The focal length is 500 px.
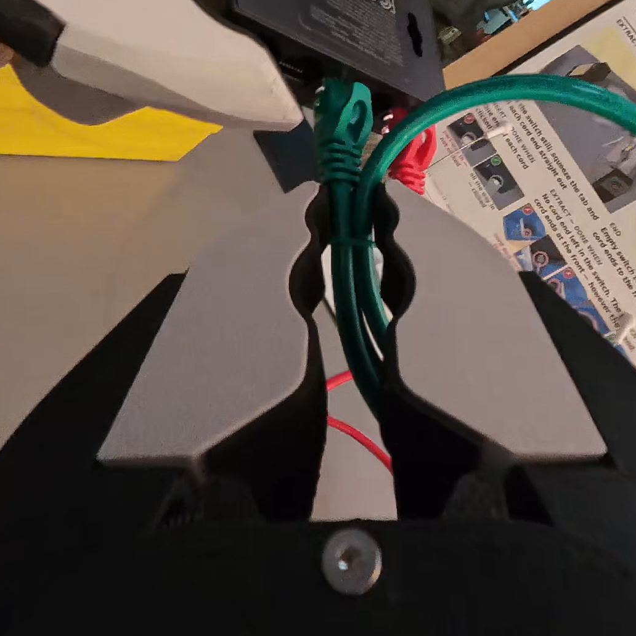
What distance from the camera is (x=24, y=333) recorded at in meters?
0.294

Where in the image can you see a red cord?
(414, 154)

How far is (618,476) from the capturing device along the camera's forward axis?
64 millimetres

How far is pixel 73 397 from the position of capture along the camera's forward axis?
0.079 metres

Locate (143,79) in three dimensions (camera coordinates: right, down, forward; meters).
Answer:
(-0.035, -0.049, 0.096)

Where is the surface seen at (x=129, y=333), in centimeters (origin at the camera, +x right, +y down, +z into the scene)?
(-3.0, 0.1, 8.7)

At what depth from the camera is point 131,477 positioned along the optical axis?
0.228 feet

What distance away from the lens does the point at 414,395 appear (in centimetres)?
7.4

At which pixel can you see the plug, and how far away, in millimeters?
(344,119), 124 millimeters

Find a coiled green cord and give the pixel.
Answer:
[536, 89]

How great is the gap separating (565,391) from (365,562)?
0.037 meters

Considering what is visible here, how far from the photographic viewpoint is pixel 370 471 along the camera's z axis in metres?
0.433

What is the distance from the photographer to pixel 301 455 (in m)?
0.084

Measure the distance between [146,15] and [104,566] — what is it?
0.091 metres

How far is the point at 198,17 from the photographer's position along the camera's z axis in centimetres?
9.7
